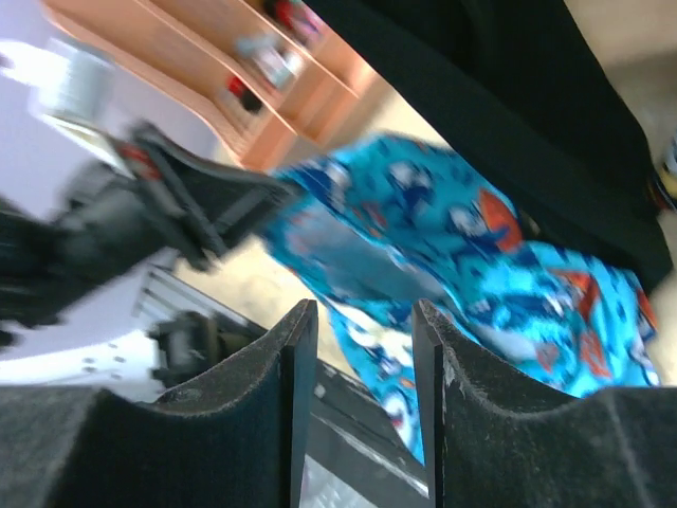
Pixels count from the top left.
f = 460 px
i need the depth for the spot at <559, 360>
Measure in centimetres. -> about 35.9 centimetres
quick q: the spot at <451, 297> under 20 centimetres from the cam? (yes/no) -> no
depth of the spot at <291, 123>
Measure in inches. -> about 23.8 inches
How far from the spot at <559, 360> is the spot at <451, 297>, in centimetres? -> about 10.2 centimetres
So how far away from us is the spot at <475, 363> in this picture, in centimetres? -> about 9.0 centimetres
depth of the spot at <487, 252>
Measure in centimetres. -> about 41.8 centimetres
